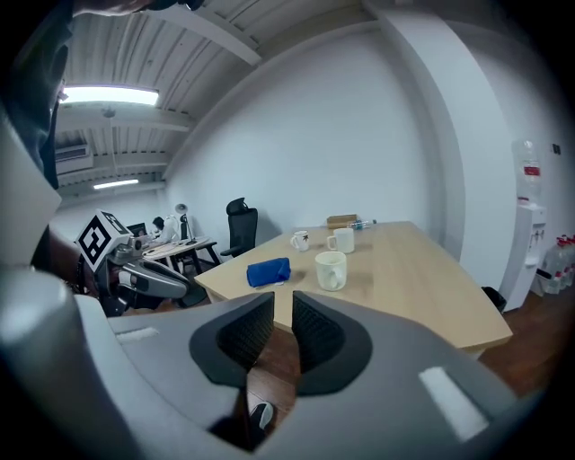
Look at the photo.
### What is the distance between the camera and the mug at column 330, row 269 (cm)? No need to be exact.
Seen from the camera, the mug at column 330, row 269 lies at a depth of 33 cm.

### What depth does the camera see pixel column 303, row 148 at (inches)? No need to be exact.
Along the camera's viewing axis, pixel column 303, row 148 is 43 in out.

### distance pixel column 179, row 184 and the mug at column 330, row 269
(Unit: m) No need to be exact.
The estimated distance from the mug at column 330, row 269 to pixel column 179, row 184 is 3.67 m.

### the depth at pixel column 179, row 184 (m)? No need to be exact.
The camera sees pixel column 179, row 184 at a depth of 2.63 m.

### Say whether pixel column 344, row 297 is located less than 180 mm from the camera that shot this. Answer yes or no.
No

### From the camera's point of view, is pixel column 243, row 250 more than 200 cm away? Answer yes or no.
No

